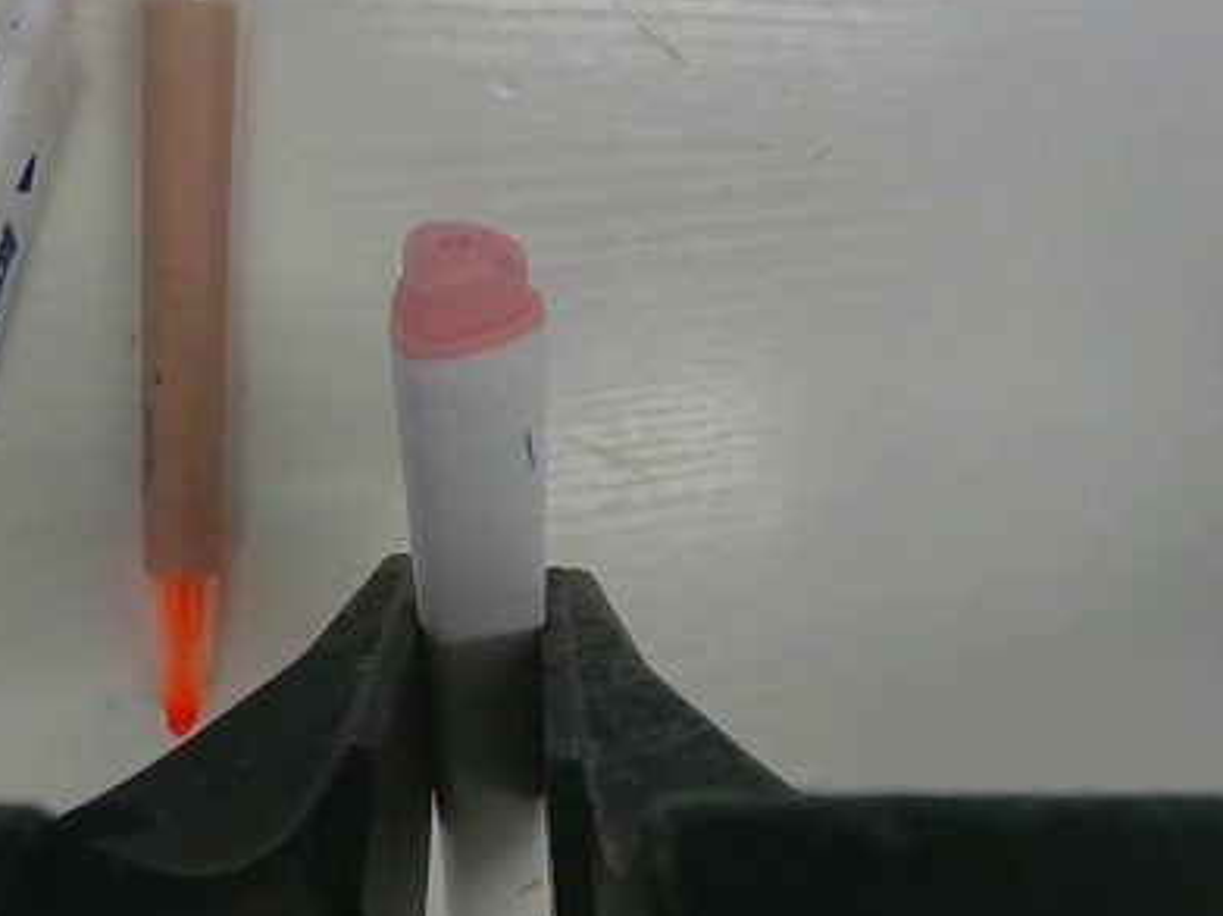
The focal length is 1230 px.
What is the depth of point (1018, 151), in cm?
19.6
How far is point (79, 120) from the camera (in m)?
0.15
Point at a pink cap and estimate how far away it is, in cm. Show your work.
Location: (464, 301)
Opposite edges: (395, 290), (536, 290)
Span in pixels = 536 − 395 = 141 px
Real span ≈ 1.3 cm
Distance from the camera = focal length × real span ÷ span in pixels = 1230 × 1.3 ÷ 141 = 11.3 cm
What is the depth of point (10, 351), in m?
0.16
